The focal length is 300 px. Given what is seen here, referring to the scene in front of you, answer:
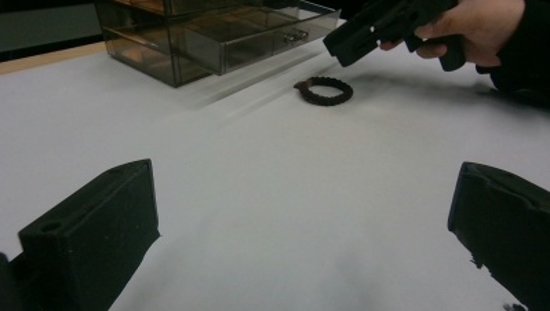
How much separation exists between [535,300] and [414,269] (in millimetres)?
109

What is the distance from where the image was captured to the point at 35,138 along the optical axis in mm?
239

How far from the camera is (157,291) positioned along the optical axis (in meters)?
0.148

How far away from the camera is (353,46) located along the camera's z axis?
1.030 feet

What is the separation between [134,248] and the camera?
0.261 feet

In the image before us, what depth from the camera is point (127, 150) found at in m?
0.234

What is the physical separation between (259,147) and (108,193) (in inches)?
7.12

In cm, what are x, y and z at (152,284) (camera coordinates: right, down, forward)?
(-6.2, 6.6, 15.0)

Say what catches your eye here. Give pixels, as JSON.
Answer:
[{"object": "tie", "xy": [326, 99]}]

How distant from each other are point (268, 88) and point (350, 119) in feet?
0.327

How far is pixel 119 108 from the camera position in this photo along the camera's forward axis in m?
0.284

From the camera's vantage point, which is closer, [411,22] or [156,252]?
[156,252]

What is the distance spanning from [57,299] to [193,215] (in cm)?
12.9

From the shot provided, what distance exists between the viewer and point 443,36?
317 millimetres

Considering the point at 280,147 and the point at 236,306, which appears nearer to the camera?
the point at 236,306

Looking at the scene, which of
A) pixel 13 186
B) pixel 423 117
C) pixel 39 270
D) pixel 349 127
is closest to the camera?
pixel 39 270

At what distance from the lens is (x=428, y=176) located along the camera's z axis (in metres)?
0.234

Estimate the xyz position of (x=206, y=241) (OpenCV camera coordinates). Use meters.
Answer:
(-0.040, 0.050, 0.173)
